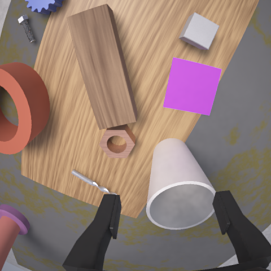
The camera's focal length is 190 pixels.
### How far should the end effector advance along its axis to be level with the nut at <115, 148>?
0.113 m

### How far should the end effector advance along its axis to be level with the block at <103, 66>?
0.089 m

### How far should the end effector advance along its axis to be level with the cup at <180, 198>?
0.066 m

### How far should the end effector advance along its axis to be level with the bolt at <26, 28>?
0.112 m

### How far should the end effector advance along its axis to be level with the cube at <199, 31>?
0.098 m

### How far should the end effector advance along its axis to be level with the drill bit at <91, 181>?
0.115 m

